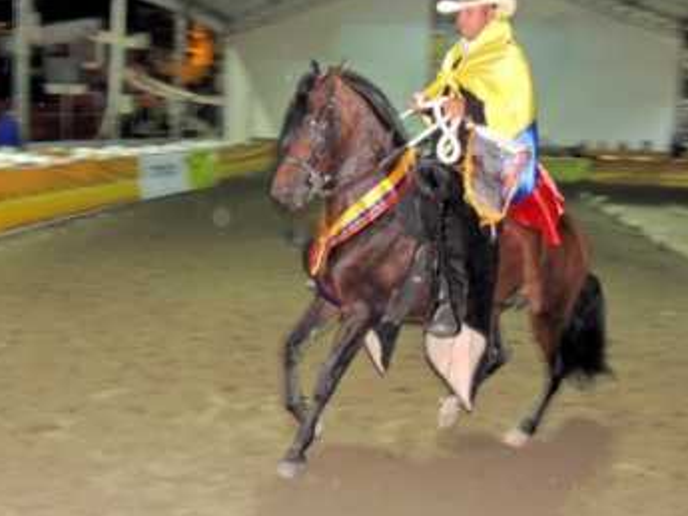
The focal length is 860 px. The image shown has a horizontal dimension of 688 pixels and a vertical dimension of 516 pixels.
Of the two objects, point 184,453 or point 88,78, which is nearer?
point 184,453

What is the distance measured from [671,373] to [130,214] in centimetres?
1165

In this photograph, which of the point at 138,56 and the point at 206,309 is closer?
the point at 206,309

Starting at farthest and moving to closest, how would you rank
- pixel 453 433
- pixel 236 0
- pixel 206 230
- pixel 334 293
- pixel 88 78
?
1. pixel 236 0
2. pixel 88 78
3. pixel 206 230
4. pixel 453 433
5. pixel 334 293

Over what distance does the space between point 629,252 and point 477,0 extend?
9.63m

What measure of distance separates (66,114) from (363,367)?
18.0m

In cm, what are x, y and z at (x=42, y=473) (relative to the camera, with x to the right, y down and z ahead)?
(-163, 117, 454)

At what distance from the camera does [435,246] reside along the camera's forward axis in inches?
190

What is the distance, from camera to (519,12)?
110 feet

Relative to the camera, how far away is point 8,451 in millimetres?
4803

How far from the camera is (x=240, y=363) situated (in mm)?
6871

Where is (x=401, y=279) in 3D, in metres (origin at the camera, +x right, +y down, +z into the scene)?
(0.31, 0.12, 4.77)

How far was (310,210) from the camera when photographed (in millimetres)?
17372

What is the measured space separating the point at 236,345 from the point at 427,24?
27814mm

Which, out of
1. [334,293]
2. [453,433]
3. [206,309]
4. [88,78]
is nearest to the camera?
[334,293]

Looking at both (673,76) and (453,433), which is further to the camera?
(673,76)

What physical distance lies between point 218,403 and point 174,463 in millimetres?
1088

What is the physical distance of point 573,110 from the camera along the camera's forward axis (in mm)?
34691

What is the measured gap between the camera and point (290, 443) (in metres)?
5.21

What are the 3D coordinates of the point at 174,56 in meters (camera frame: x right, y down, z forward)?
(-5.75, -6.83, 28.79)

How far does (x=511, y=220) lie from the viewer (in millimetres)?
5222

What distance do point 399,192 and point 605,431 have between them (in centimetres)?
225

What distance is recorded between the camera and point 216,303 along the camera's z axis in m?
9.01
